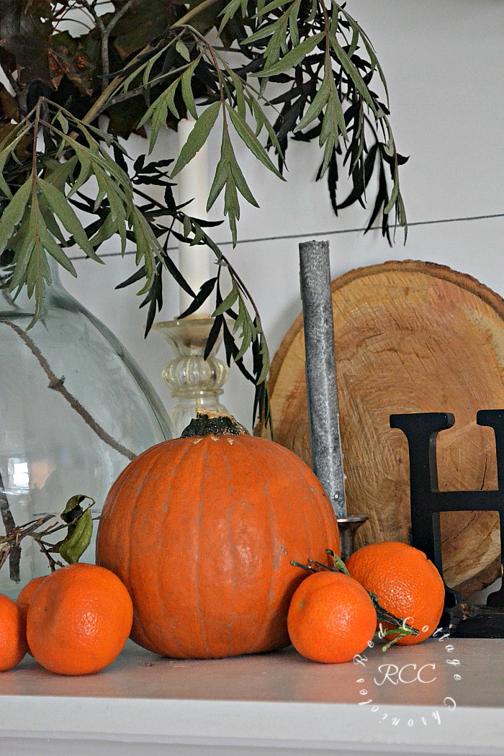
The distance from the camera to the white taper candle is 102 cm.
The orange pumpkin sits 73 cm from the camera.
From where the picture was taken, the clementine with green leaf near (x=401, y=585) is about 76 cm away.
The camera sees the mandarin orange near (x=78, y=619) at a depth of 70 cm.
